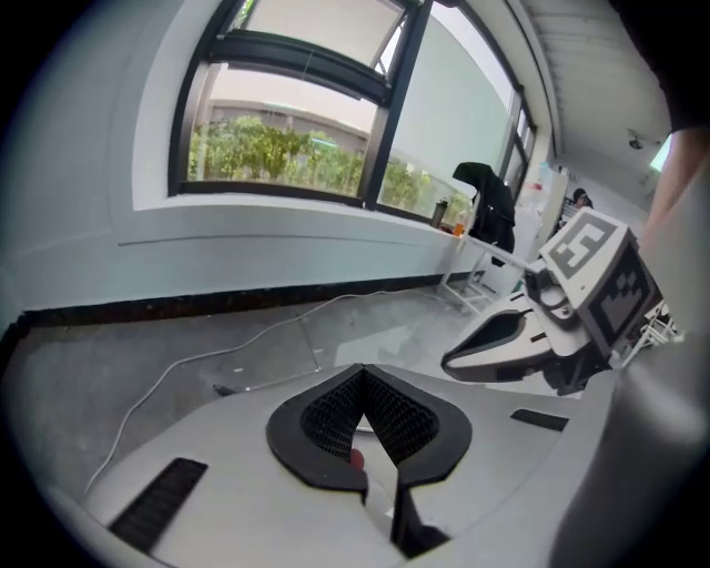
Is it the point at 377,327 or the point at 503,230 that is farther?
the point at 503,230

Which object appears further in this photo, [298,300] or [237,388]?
[298,300]

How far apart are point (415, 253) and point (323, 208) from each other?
53.6 centimetres

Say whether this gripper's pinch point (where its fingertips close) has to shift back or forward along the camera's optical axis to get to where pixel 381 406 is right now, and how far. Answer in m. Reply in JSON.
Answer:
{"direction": "back", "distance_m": 0.026}

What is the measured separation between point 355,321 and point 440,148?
51.87 inches

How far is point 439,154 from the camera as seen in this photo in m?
0.98

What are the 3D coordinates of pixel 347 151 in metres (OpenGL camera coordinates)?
(-0.069, 0.700, -0.752)

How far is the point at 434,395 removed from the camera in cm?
6.7

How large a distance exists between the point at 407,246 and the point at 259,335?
743 mm

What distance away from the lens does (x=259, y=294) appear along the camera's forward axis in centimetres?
54.8

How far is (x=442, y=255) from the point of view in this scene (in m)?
1.03

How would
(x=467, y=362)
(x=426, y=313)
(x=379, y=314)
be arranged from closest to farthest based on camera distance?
(x=467, y=362)
(x=379, y=314)
(x=426, y=313)

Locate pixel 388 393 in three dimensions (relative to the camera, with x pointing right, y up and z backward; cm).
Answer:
(1.5, -5.8, -7.9)

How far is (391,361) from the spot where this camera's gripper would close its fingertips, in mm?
484

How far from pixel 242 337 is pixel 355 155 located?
39.00 inches

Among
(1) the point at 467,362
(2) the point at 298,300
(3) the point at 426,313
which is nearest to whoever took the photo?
(1) the point at 467,362

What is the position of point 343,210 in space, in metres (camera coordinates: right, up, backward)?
(-0.071, 0.299, -0.647)

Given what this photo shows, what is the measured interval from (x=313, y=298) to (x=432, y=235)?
0.70 metres

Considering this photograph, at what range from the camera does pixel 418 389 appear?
73 millimetres

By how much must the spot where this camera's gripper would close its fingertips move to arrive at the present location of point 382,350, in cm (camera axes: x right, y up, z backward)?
(6.8, -18.3, -45.9)

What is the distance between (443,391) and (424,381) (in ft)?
0.04

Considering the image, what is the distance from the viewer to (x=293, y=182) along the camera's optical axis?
71.6cm

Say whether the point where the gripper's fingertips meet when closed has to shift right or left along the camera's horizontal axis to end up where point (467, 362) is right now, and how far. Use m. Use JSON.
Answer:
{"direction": "right", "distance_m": 0.092}

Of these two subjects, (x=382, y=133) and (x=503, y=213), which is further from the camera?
(x=503, y=213)

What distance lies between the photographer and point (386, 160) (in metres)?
0.76

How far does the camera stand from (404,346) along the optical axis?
60.5 centimetres

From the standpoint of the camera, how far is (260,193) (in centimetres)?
59.9
